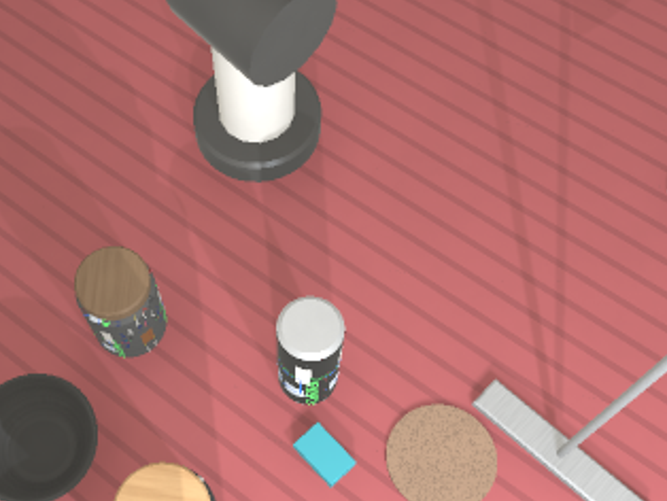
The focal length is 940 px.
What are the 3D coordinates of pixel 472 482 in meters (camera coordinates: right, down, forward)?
(0.116, 0.197, 0.817)

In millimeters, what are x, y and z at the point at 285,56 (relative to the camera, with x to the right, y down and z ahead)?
(-40, -160, 779)

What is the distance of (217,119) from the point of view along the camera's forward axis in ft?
3.029

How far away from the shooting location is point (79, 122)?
0.958m

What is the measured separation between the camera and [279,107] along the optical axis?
875 millimetres

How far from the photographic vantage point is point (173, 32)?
1.009m

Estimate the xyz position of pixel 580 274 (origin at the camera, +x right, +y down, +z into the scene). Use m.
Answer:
(0.225, 0.023, 0.908)

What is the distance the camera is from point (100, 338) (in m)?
0.815

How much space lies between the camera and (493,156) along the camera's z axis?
958 millimetres

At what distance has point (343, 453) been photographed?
0.811 meters

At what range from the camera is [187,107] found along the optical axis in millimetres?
970

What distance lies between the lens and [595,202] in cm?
94.0
